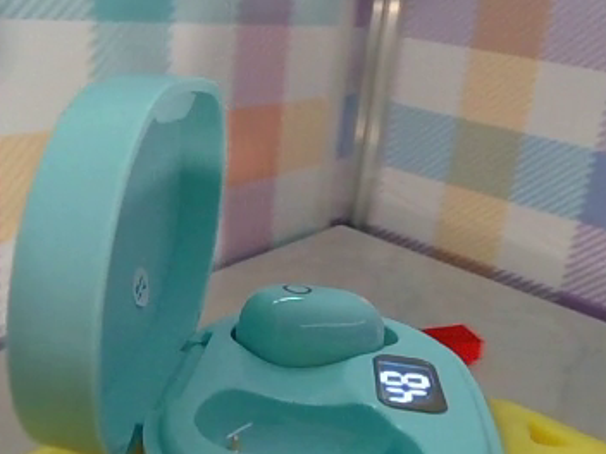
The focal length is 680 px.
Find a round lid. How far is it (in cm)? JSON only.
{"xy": [78, 269], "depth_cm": 5.4}
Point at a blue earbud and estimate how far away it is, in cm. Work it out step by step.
Location: (296, 325)
Edges: (238, 319), (383, 335)
Span in pixels = √((383 − 238)² + (335 − 319)²) = 146 px
Real span ≈ 2.0 cm
Depth = focal length × real span / span in pixels = 680 × 2.0 / 146 = 9.3 cm
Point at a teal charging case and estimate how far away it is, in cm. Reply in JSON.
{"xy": [319, 441], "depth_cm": 7.4}
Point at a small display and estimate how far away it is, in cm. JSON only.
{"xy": [407, 382], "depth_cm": 8.3}
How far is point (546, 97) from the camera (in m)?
0.795
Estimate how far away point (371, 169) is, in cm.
93.6
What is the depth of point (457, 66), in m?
0.853
